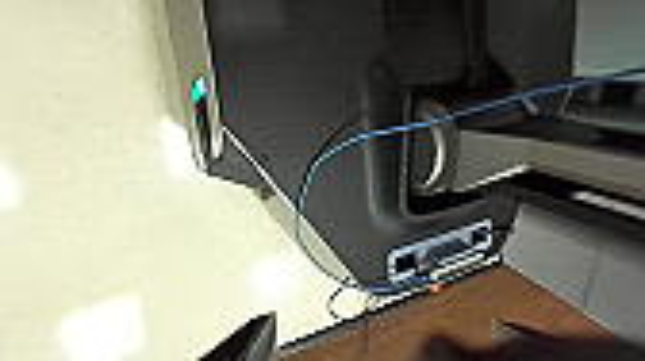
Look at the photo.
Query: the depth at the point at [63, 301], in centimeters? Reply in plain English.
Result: The point at [63, 301] sits 68.0 centimeters from the camera.
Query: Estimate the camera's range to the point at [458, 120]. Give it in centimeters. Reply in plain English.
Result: The estimated depth of the point at [458, 120] from the camera is 45.8 centimeters.
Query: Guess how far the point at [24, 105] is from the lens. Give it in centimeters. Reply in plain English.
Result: The point at [24, 105] lies at roughly 57.2 centimeters from the camera.
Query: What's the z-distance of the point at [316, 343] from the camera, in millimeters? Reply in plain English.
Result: The point at [316, 343] is at a depth of 961 millimeters.
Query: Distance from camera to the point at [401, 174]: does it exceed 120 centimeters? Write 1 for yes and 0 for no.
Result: 0
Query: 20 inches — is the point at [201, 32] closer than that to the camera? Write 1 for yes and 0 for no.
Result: 1
